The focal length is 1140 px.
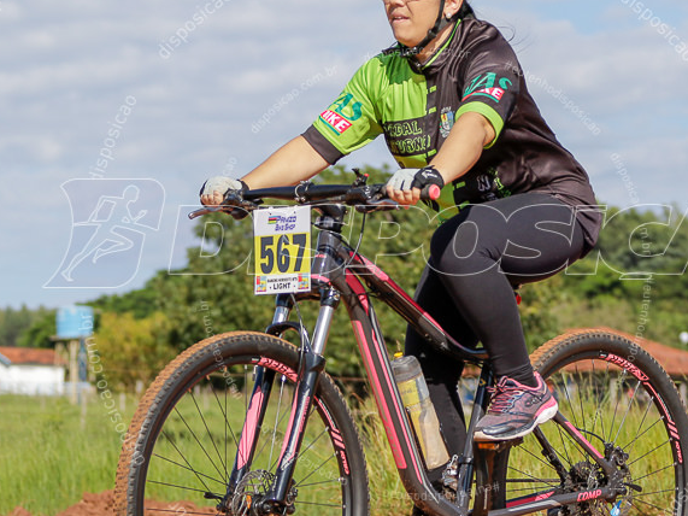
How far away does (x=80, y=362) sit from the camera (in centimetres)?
6891

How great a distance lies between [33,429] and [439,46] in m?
10.3

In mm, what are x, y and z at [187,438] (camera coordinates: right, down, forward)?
(-507, 586, 3729)

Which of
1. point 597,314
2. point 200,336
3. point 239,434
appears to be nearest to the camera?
point 239,434

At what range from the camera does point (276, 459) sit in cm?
342

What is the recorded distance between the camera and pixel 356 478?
3704 millimetres

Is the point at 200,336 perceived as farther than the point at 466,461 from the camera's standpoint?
Yes

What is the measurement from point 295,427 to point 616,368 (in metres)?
1.77

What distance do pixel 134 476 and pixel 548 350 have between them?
1767 mm

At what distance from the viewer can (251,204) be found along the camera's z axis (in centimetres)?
372

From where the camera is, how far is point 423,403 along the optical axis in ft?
12.8

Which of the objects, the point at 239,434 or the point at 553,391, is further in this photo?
the point at 553,391

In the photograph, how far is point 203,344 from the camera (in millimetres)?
3262

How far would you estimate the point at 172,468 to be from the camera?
511 cm

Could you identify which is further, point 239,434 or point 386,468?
point 386,468

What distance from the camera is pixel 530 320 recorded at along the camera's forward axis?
31807 mm

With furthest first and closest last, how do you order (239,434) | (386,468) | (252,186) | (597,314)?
(597,314)
(386,468)
(252,186)
(239,434)

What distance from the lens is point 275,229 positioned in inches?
140

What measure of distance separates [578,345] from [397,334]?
18045 mm

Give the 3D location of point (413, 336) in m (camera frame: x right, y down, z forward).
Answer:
(0.26, 0.29, 4.17)

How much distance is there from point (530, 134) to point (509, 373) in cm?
85

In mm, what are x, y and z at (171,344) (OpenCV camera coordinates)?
(-5333, 2679, 35721)

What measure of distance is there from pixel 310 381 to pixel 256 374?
0.56 feet
